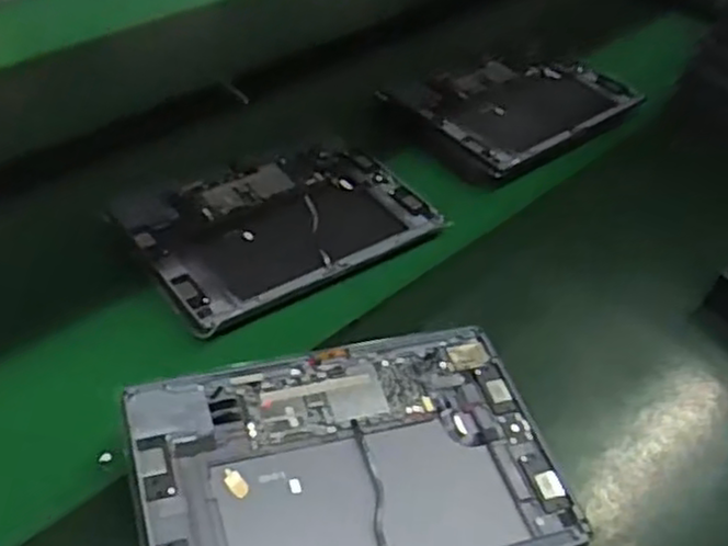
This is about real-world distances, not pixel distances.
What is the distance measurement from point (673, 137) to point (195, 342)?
25.42 inches

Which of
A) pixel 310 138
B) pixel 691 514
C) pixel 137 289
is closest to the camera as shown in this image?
pixel 137 289

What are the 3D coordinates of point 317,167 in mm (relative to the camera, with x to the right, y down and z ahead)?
(-46, -104, 773)

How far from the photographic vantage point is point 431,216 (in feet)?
2.409

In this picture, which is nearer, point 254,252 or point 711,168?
point 254,252

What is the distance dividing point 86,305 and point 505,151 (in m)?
0.444

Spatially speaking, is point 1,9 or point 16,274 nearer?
point 16,274

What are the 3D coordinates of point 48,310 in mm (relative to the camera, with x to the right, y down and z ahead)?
(-247, 30, 610)

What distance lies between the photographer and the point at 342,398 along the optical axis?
0.524m

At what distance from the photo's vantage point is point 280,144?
2.589 ft

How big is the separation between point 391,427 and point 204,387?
125 millimetres

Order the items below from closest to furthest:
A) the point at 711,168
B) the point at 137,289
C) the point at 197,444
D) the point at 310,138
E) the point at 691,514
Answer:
the point at 197,444 < the point at 137,289 < the point at 691,514 < the point at 310,138 < the point at 711,168

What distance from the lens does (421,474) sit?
498 mm

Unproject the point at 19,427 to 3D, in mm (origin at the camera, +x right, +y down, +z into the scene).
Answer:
(-231, 103, 519)

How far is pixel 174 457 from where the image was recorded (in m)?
0.470

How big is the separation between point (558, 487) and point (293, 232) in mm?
312

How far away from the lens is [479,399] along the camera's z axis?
0.547 metres

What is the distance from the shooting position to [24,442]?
513 millimetres

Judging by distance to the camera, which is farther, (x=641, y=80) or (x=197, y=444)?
(x=641, y=80)

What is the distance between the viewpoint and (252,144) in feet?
2.571

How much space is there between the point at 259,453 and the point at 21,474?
159 mm

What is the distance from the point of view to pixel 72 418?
1.746 ft

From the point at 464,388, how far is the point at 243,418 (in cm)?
15.5
